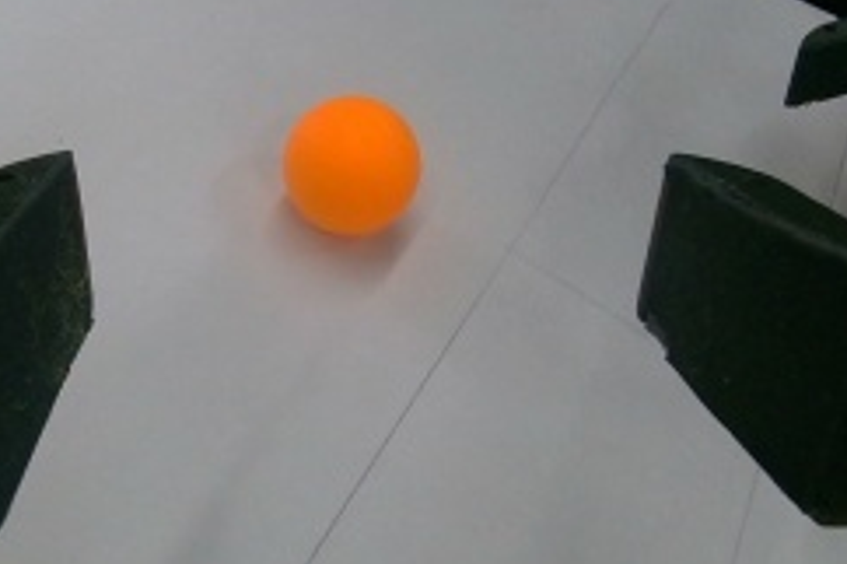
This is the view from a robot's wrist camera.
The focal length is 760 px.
### How much is the width of the ball?
a) 7.9 centimetres
b) 3.9 centimetres
b)

